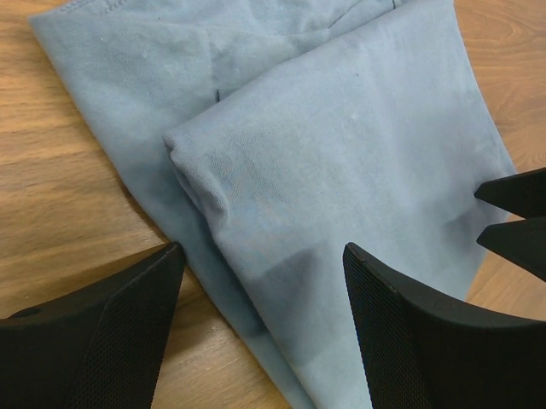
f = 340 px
[INFO] sideways move to the cloth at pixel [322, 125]: right: 2.9 cm
[INFO] forward distance from the gripper tips along the approach axis to the cloth: 4.9 cm
